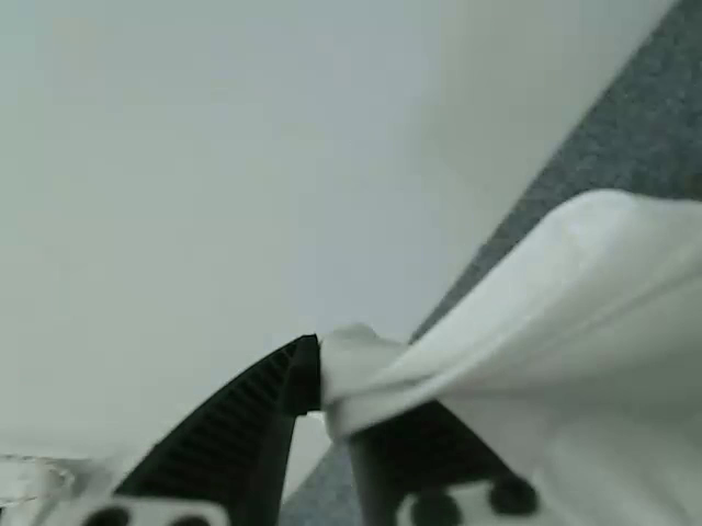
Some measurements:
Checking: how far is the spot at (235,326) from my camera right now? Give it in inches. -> The camera is 17.3 inches from the spot at (235,326).
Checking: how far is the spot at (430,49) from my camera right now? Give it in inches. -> The camera is 15.1 inches from the spot at (430,49).
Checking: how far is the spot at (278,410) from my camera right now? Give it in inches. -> The camera is 4.1 inches from the spot at (278,410).
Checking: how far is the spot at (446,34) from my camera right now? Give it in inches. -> The camera is 15.0 inches from the spot at (446,34).
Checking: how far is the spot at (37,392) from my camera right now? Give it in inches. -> The camera is 15.9 inches from the spot at (37,392).
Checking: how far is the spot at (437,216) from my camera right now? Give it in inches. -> The camera is 17.9 inches from the spot at (437,216).
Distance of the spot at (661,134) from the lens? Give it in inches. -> Looks like 15.9 inches.
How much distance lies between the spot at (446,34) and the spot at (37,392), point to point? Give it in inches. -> It comes to 17.0 inches.
